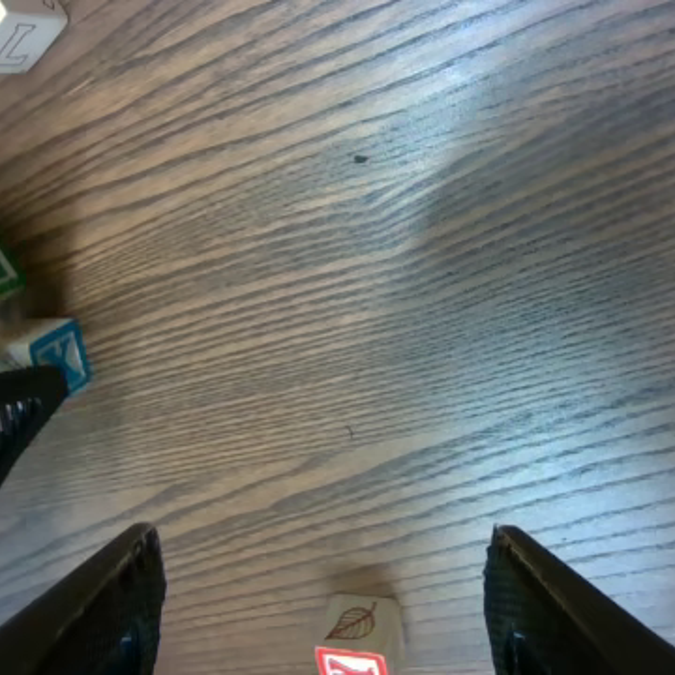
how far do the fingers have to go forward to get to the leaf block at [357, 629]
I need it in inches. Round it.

Roughly 4 in.

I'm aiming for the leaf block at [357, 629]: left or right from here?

right

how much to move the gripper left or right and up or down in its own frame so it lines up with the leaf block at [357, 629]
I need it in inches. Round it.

Right: 1 in and down: 6 in.

